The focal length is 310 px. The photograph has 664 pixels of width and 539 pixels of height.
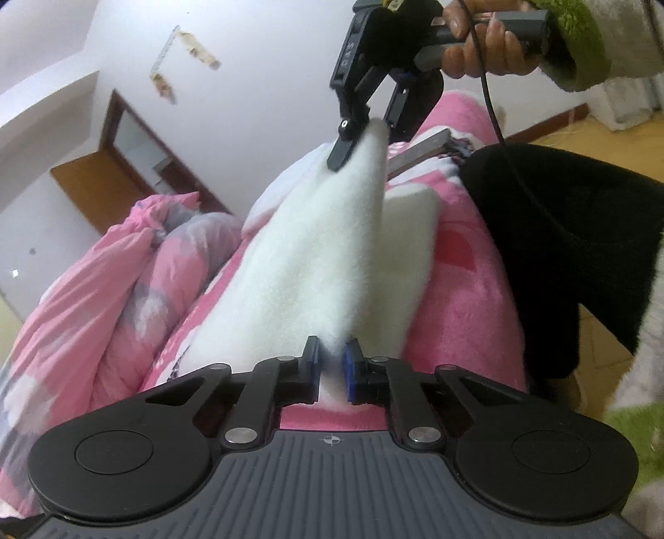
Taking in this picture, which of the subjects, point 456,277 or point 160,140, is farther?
point 160,140

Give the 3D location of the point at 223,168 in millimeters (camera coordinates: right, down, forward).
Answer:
(-739, -692, 1887)

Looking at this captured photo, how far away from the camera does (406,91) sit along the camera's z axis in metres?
0.234

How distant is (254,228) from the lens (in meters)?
0.717

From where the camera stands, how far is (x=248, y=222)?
73.2cm

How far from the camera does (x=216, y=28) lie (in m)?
1.182

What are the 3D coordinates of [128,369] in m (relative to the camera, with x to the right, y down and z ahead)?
(-0.483, 0.227, 0.589)

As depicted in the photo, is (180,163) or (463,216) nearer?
(463,216)

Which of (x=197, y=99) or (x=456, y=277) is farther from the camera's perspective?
(x=197, y=99)

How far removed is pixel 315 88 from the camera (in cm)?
132.6

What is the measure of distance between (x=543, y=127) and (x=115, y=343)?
5.825 feet

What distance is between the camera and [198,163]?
1.932 m

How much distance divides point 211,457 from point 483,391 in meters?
0.075

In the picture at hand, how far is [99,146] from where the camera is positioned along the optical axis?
210.0cm

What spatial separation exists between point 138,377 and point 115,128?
2581 millimetres

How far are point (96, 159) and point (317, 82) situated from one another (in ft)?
7.157

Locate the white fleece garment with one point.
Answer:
(332, 265)

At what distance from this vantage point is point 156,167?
2606 mm
